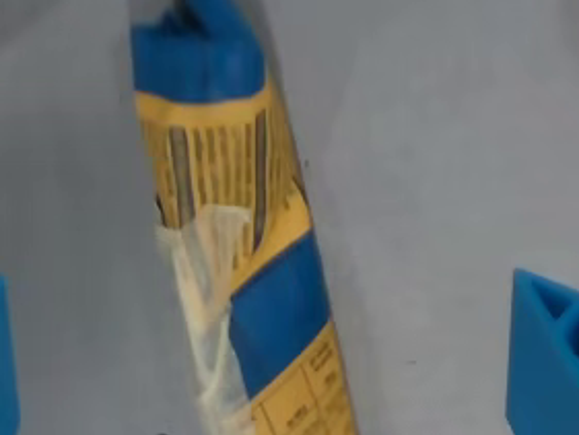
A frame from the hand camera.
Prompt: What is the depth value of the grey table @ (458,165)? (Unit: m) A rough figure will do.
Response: 0.28 m

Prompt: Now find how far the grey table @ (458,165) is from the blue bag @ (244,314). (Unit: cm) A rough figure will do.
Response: 6 cm

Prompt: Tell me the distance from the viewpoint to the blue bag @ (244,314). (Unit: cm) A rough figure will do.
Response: 26 cm

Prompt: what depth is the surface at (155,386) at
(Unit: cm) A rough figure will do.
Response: 29 cm

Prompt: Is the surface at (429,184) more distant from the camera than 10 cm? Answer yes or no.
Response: Yes

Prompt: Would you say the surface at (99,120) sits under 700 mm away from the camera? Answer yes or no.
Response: Yes

